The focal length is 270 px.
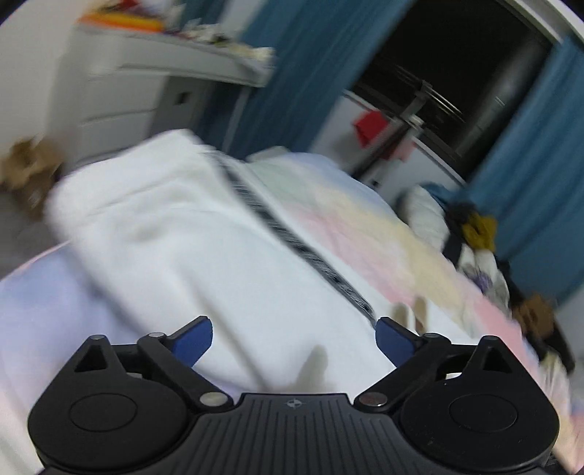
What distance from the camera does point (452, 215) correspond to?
1298mm

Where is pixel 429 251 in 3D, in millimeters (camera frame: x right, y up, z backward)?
(368, 1, -682)

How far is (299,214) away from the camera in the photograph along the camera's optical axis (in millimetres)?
442

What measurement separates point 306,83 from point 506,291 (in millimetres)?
1751

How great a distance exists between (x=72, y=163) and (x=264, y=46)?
1.470 metres

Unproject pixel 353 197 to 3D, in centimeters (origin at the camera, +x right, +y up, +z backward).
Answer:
(13.2, 12.2, -59.7)

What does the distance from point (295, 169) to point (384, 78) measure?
1516mm

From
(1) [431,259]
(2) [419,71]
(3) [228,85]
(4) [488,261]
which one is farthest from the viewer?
(3) [228,85]

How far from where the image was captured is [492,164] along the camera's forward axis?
1226 mm

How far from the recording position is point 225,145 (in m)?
1.827

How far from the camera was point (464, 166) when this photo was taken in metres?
1.530

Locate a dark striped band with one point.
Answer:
(285,234)

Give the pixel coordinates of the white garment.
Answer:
[175,234]

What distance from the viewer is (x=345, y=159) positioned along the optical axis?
1.736 meters

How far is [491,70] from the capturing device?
116.2 cm

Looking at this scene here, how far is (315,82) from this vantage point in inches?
59.58

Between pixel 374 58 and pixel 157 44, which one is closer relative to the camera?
pixel 157 44

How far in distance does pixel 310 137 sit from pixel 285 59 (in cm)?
59.8

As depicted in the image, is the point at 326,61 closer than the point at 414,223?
No
